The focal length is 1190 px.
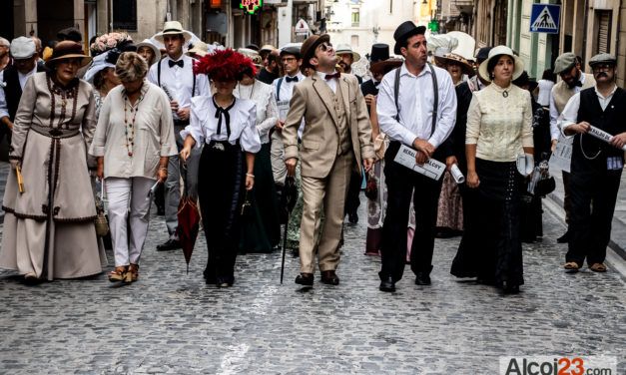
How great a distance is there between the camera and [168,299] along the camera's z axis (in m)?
8.95

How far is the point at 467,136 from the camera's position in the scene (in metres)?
9.42

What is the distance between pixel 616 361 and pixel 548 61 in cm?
2724

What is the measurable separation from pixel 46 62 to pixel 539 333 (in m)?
4.52

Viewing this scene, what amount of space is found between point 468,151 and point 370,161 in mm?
779

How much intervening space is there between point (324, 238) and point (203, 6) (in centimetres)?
3137

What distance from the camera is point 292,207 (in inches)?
380

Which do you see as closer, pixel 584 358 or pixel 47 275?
pixel 584 358

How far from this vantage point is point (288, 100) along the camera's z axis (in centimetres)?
1284

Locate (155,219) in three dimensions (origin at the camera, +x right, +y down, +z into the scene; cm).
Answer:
(-176, 36, 1327)

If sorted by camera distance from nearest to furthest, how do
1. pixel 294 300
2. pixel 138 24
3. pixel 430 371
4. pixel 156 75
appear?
pixel 430 371, pixel 294 300, pixel 156 75, pixel 138 24

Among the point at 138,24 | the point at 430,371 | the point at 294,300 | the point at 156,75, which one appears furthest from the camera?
the point at 138,24

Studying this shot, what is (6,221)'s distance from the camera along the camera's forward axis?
981 centimetres

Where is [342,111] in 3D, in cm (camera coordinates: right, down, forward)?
(24, -61, 946)

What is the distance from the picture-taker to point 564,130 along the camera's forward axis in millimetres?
10477

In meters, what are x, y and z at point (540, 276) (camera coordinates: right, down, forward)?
(1.97, 0.77, 10.30)

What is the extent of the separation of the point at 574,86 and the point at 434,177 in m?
3.91

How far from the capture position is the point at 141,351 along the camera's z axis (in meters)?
7.34

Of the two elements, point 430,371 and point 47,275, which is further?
point 47,275

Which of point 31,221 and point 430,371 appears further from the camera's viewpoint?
point 31,221

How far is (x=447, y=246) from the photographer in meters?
12.0

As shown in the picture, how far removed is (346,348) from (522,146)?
2807mm

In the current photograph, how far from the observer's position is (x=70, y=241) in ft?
32.0
